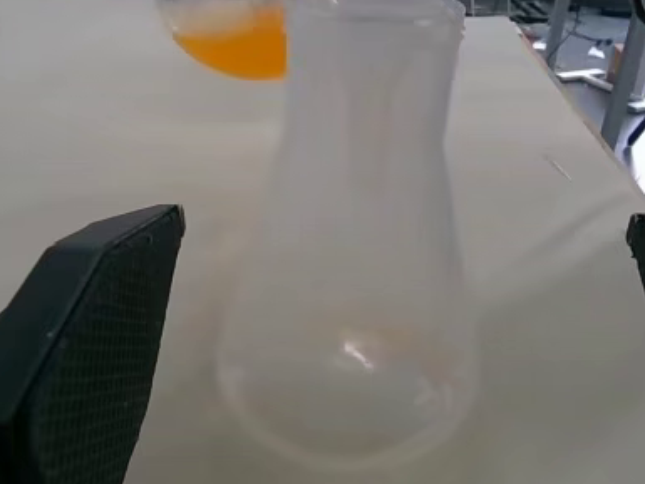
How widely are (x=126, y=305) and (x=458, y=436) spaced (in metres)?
0.152

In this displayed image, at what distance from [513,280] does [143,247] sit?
0.224 m

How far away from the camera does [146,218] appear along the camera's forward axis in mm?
93

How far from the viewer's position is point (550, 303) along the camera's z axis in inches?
10.58

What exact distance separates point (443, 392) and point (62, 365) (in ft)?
0.570

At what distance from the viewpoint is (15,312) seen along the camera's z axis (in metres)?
0.068

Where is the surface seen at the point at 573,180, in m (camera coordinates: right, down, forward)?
(0.147, -0.036, 0.380)

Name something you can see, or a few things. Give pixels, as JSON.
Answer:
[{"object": "orange liquid", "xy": [232, 44]}]

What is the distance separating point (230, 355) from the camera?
231 mm

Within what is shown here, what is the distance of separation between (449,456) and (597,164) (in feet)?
0.870

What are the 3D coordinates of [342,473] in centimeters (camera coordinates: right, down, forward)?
(0.6, 6.5, 19.3)

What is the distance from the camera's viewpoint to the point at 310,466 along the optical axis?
0.194 metres

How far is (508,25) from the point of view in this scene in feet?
2.310

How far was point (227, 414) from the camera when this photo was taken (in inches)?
8.24

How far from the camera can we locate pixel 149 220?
9.2 centimetres
